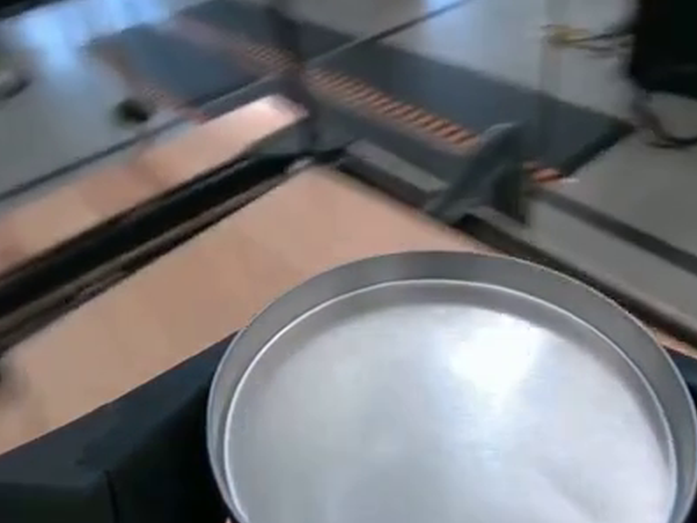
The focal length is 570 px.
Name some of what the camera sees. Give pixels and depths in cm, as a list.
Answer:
- silver-topped can (454, 409): 8.6 cm

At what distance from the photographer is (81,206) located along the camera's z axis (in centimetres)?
44.1

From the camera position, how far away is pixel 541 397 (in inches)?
3.44

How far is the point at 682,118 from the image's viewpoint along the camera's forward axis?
192.1cm

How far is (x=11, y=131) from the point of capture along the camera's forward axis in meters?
2.565

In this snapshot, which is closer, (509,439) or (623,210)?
(509,439)

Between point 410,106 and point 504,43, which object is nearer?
point 410,106

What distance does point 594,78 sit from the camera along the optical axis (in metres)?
2.274

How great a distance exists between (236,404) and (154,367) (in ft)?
0.613

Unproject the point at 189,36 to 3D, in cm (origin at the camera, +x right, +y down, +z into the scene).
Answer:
(-87.7, -124.8, 318.5)

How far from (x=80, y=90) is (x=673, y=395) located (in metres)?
3.146

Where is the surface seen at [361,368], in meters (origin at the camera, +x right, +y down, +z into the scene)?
(0.002, 0.017, 0.092)

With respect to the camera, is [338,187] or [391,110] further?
[391,110]

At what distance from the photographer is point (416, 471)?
7.9 cm

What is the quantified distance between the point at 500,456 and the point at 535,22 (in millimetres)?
3065

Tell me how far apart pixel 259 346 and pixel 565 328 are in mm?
52

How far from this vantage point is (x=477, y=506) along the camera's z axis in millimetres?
75

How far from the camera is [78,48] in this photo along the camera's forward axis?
129.21 inches
